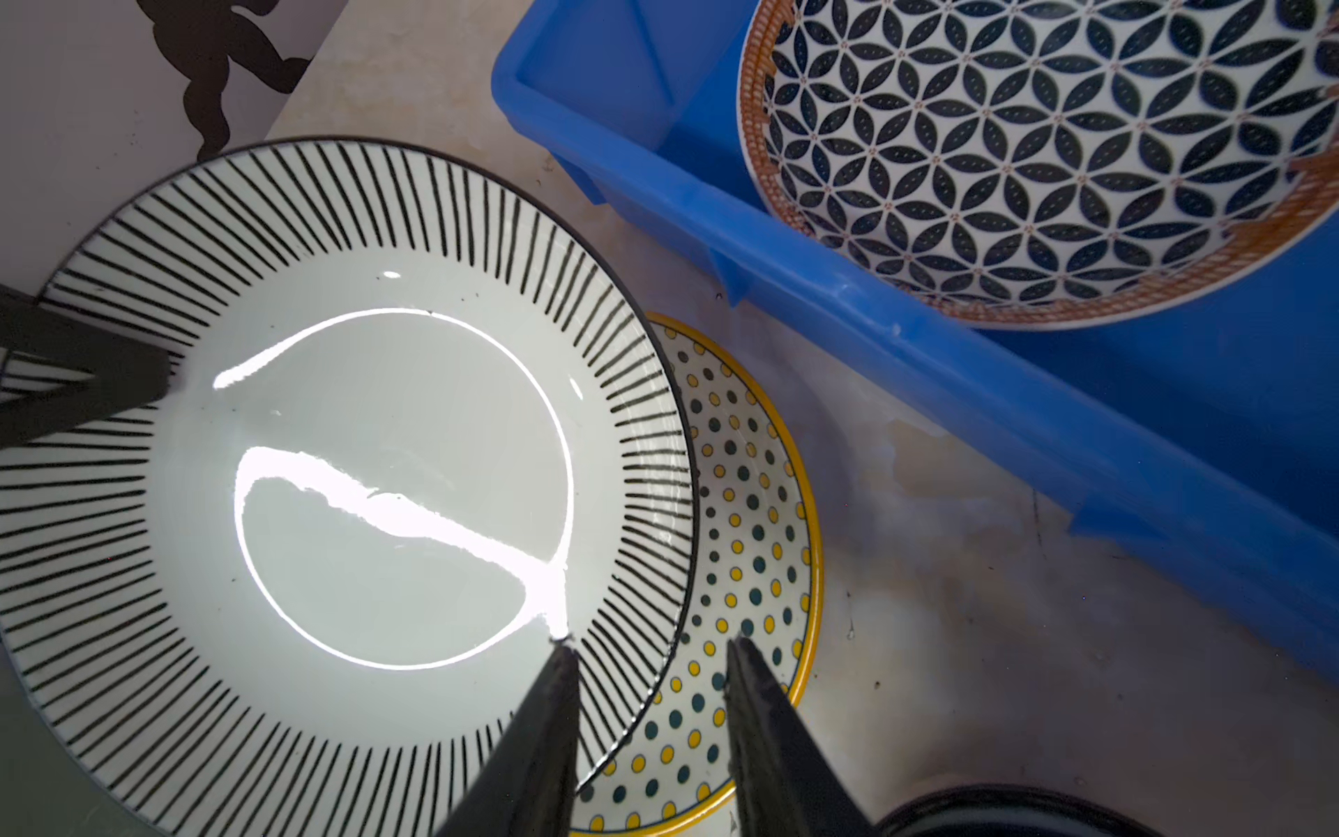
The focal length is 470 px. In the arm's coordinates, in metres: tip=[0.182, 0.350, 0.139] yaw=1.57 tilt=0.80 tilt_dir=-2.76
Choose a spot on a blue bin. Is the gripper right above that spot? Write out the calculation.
Blue bin: at (1067, 416)
Spot straight below the gripper: (738, 596)
Gap right in the picture ≈ 0.088 m
Gap up in the picture ≈ 0.047 m
Picture right, in the arm's axes = (cos(yaw), sin(yaw)) = (cos(1.57), sin(1.57)) = (0.001, 1.000)
Picture up, in the arm's axes = (-sin(yaw), cos(yaw)) = (-1.000, 0.001)
Move = gap right · picture right + gap up · picture up = 0.088 · (0.001, 1.000) + 0.047 · (-1.000, 0.001) = (-0.047, 0.088) m
Target = tip + move = (0.182, 0.350) + (-0.047, 0.088) = (0.135, 0.438) m
Length of the move = √((-0.047)² + 0.088²) = 0.100 m
Lined up (within 0.02 m)? 0.100 ≥ 0.02, so no
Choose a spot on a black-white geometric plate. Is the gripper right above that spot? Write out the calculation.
Black-white geometric plate: at (304, 556)
Spot straight below the gripper: (738, 596)
Gap right in the picture ≈ -0.132 m
Gap up in the picture ≈ 0.018 m
Picture right, in the arm's axes = (cos(yaw), sin(yaw)) = (cos(1.57), sin(1.57)) = (0.001, 1.000)
Picture up, in the arm's axes = (-sin(yaw), cos(yaw)) = (-1.000, 0.001)
Move = gap right · picture right + gap up · picture up = -0.132 · (0.001, 1.000) + 0.018 · (-1.000, 0.001) = (-0.018, -0.132) m
Target = tip + move = (0.182, 0.350) + (-0.018, -0.132) = (0.164, 0.218) m
Length of the move = √((-0.018)² + (-0.132)²) = 0.133 m
Lined up (within 0.02 m)? 0.133 ≥ 0.02, so no
